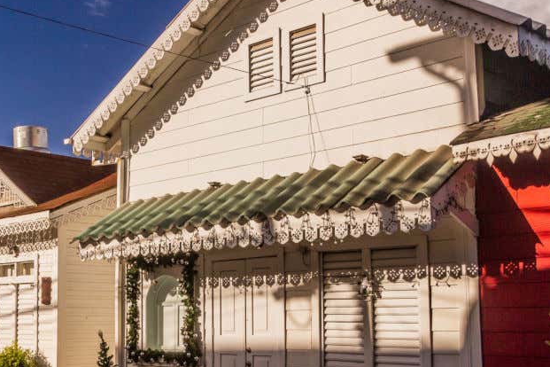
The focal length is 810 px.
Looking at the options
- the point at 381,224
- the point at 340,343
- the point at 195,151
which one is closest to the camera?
the point at 381,224

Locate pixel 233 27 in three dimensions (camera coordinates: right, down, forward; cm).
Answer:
(-60, -218, 1154)

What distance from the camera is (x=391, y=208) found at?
803 cm

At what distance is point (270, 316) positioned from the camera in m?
10.4

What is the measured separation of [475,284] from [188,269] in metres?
4.29

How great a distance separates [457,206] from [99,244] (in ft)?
16.8

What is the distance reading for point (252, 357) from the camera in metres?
10.5

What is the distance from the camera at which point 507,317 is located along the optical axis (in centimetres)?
832

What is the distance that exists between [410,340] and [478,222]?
1482 millimetres

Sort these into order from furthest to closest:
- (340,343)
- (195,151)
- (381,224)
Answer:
1. (195,151)
2. (340,343)
3. (381,224)

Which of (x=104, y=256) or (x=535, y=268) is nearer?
(x=535, y=268)

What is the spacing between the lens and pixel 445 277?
879 centimetres

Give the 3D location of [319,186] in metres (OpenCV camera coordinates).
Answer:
(0.48, 0.04, 9.15)

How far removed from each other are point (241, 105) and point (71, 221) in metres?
4.14

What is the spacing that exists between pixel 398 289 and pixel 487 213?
1.30 m

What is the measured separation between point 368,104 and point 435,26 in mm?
1252

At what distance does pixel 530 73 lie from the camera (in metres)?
9.77

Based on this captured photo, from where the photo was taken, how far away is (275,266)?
34.2 ft

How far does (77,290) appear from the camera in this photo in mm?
13799

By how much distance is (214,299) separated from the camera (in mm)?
11077

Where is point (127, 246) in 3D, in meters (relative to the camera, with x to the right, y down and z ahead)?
(-1.97, 0.85, 10.71)

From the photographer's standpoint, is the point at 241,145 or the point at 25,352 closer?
the point at 241,145
